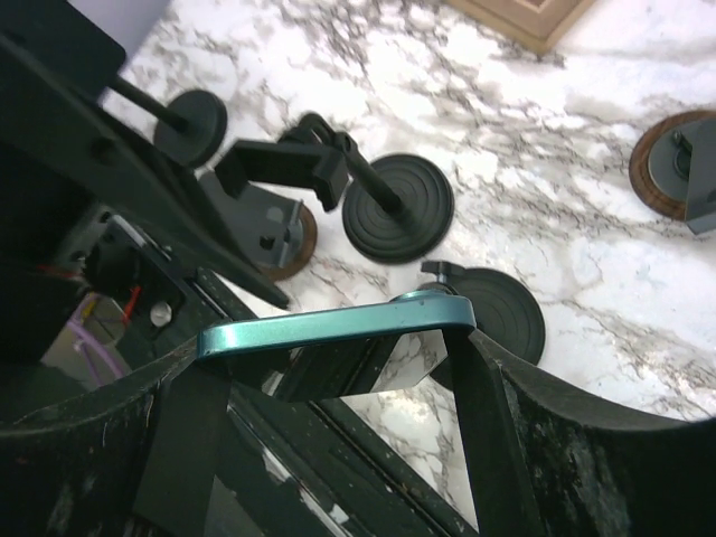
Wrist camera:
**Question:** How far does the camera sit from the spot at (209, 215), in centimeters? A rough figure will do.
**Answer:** 18 centimeters

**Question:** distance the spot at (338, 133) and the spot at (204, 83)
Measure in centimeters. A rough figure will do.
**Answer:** 37 centimeters

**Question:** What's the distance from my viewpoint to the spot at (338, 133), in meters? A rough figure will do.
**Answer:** 0.30 meters

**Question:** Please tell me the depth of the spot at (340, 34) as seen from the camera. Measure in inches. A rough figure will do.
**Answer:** 20 inches

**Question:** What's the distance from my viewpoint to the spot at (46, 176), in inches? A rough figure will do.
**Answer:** 6 inches

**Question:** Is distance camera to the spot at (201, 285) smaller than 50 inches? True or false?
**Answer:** true

